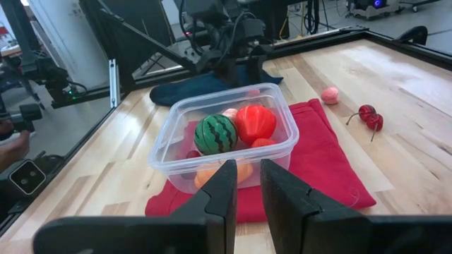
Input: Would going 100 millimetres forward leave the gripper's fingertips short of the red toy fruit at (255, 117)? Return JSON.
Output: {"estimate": true}
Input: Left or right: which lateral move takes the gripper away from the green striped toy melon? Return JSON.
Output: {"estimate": "right"}
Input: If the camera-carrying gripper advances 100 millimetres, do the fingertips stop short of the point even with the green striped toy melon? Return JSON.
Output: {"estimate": true}
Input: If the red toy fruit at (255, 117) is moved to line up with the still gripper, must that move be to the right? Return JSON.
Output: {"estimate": false}
